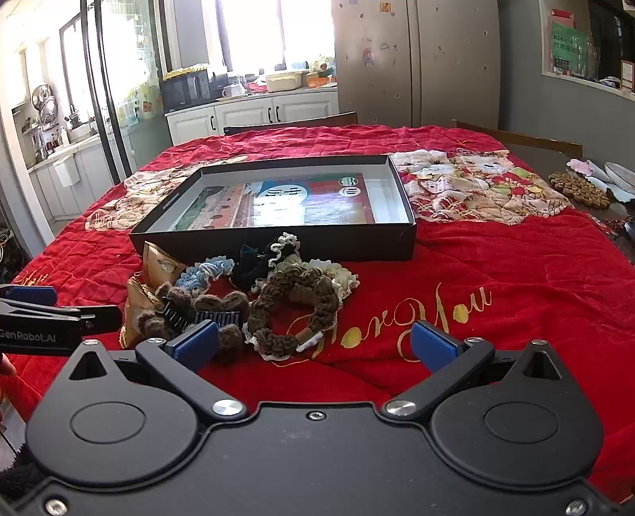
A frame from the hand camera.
farther item, the spot at pixel (222,100) vs the spot at pixel (529,237) ... spot at pixel (222,100)
farther item, the spot at pixel (431,116) vs the spot at pixel (528,106) ... spot at pixel (431,116)
range to the spot at pixel (454,115) (mm) ... 1360
depth of the spot at pixel (333,24) (mm) ... 1191
